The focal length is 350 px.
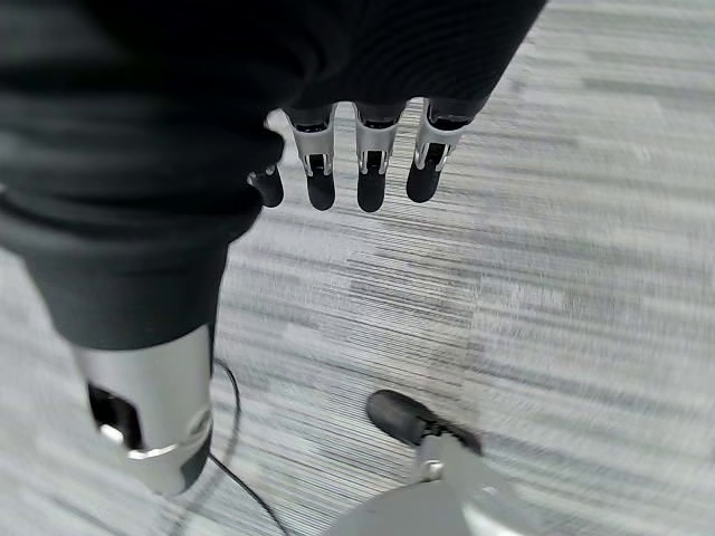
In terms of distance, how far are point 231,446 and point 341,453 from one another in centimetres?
20.4

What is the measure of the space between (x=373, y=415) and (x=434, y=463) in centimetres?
20.7

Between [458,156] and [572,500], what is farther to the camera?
[458,156]

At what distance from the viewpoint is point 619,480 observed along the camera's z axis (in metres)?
0.496

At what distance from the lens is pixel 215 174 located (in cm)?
5.7

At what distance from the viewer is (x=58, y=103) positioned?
0.041m

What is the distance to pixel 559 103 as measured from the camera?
63.4 centimetres

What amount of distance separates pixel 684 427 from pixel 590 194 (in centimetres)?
37.0

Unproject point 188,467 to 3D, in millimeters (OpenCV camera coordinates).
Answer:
(-27, 32, 62)

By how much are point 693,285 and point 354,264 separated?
0.520 metres

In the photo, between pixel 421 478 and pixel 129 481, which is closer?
pixel 421 478

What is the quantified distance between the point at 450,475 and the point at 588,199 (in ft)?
1.665

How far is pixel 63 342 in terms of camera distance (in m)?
0.788

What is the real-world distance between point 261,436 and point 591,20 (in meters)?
0.984

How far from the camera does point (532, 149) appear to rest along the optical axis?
625 millimetres

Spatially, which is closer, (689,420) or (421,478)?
(421,478)

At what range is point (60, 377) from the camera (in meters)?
0.769

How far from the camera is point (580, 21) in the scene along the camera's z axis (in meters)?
0.663

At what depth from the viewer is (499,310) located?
1.888 ft

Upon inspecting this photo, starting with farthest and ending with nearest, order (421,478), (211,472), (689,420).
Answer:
(211,472) → (689,420) → (421,478)

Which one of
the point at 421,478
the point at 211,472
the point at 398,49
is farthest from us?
the point at 211,472

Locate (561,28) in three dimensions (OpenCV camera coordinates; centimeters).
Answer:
(42.2, -49.0, 66.8)

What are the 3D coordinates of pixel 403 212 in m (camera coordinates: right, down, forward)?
(0.118, -0.134, 0.650)
